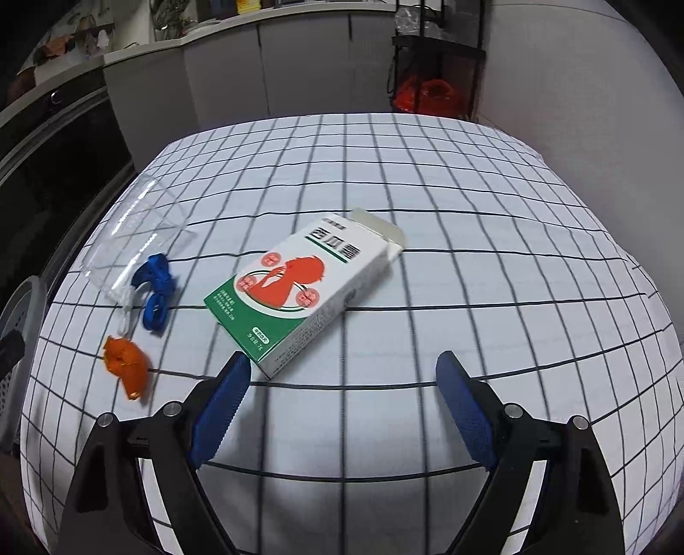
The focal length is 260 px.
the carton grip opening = 2.0in
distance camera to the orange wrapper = 4.4in
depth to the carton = 4.9in
